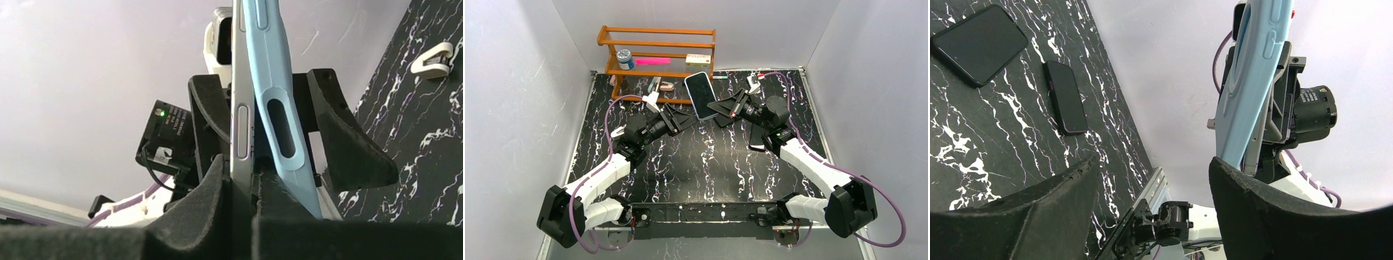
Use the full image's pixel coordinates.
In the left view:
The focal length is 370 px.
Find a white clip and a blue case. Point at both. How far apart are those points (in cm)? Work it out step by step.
White clip: pixel (437, 59), depth ≈ 55.5 cm
Blue case: pixel (270, 57), depth ≈ 11.8 cm
Difference in the image plane ≈ 27.0 cm
Depth difference = 55.5 - 11.8 = 43.7 cm
Straight-line distance = √(difference in the image plane² + depth difference²) = √(27.0² + 43.7²) = 51.4 cm
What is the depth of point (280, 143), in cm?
12.1
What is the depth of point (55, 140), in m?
0.754
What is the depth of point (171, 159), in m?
0.338
